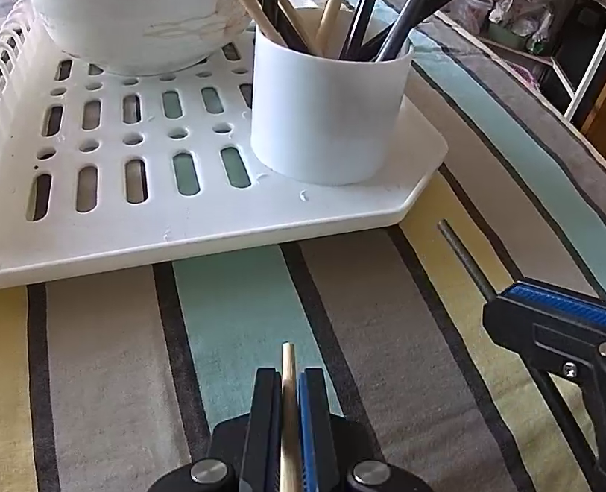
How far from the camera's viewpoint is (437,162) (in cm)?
21.3

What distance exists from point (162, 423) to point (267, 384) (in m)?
0.048

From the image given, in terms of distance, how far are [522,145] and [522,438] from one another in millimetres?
208

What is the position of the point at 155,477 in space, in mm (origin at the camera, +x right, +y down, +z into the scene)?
(-45, 70, 121)

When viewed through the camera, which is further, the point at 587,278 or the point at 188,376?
the point at 587,278

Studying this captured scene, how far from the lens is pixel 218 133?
8.80 inches

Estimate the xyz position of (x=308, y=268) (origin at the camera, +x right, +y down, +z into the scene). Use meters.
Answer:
(0.002, 0.009, 0.184)

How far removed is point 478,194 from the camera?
23.8 cm

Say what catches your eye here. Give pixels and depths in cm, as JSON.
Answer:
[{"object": "white bowl", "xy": [135, 3], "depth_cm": 19.1}, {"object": "white utensil cup", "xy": [329, 107], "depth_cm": 17.3}, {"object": "white dish rack", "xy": [60, 159], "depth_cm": 19.7}]

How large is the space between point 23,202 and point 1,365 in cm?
7.6

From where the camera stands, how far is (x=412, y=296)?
18.4 cm

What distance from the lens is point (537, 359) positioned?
0.126 m

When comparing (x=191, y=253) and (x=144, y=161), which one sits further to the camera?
(x=144, y=161)

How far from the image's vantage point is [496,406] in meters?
0.156

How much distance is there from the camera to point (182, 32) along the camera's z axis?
218 mm

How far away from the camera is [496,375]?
165 mm

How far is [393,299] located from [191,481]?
12.4 cm

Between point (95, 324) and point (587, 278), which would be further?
point (587, 278)
